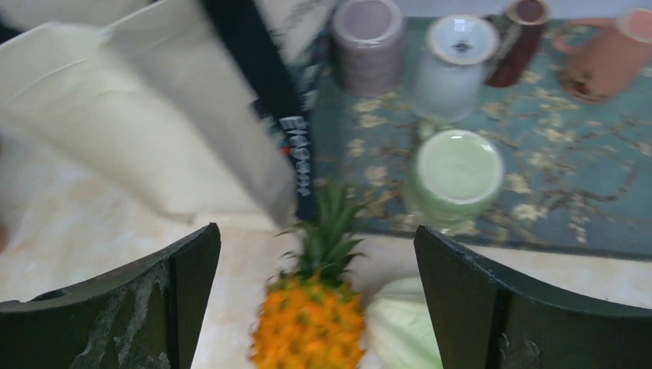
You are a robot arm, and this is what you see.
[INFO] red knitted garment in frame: No.
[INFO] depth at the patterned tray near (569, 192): 367 mm.
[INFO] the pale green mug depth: 297 mm.
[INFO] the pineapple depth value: 263 mm.
